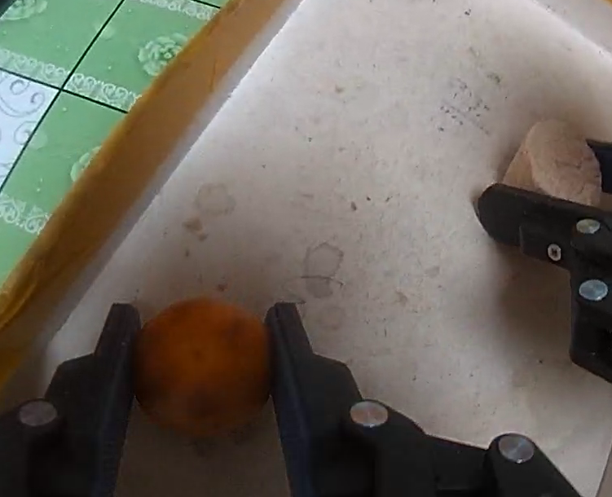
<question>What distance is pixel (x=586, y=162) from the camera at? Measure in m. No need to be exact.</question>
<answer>around 0.15 m</answer>
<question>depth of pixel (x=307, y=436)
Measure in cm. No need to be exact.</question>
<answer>around 8 cm</answer>
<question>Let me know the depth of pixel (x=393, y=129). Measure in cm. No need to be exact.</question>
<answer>around 17 cm</answer>
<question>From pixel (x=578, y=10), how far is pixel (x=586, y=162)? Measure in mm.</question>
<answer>around 124 mm</answer>
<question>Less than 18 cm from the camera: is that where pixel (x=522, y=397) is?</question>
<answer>yes</answer>
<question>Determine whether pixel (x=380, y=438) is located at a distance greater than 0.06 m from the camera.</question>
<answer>yes</answer>
